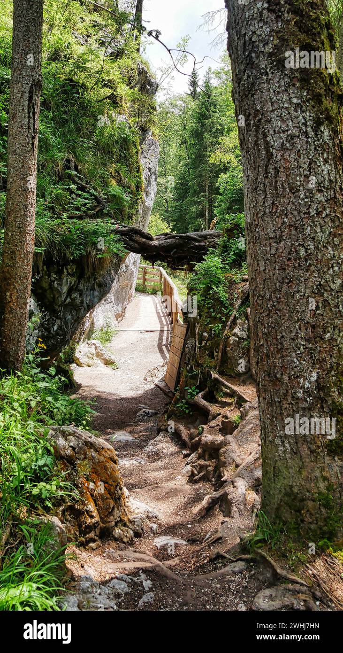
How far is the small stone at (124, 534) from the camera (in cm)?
309.2
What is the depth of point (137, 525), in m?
3.33
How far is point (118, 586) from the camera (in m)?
2.27
